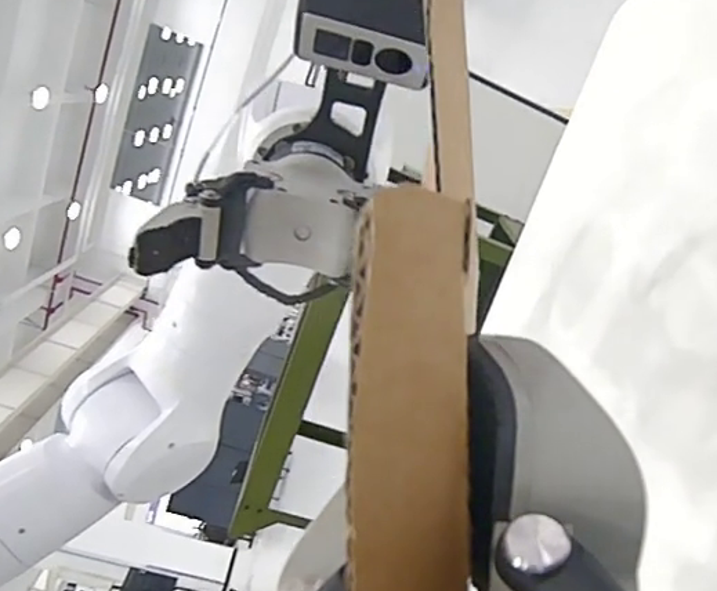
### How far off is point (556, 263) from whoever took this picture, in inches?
23.1 in

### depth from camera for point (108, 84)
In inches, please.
280.5 in

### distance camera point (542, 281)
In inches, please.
23.9 in

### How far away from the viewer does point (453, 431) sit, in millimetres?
89 mm

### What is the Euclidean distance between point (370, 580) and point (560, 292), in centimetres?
51.0 cm

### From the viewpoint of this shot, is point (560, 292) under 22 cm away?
no

